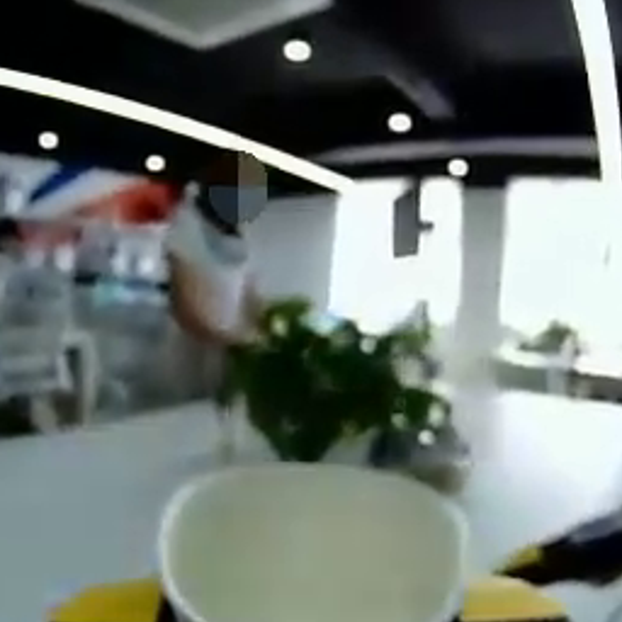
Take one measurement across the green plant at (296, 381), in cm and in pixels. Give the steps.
Physical size ≈ 36.6 cm
Edge pixels: (219, 402), (428, 346)
Size in pixels = √((428 − 219)² + (402 − 346)²) = 216 px
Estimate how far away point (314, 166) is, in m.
5.439
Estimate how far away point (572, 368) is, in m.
2.852
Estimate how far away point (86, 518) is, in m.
0.674
